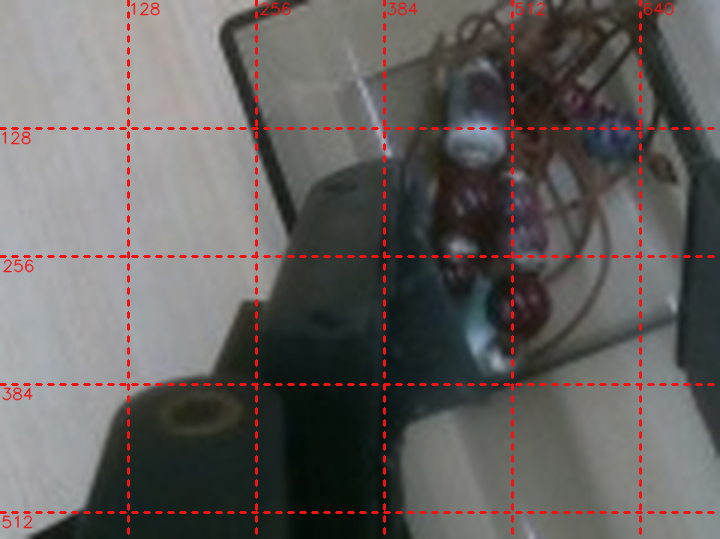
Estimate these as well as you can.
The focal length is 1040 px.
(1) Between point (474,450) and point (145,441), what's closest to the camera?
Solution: Point (145,441).
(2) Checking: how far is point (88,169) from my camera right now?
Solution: 7.7 inches.
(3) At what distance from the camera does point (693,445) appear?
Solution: 6.9 inches.
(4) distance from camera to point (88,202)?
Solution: 7.7 inches.
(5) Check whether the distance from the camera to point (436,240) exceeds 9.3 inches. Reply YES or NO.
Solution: NO.
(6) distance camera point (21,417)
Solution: 7.7 inches.
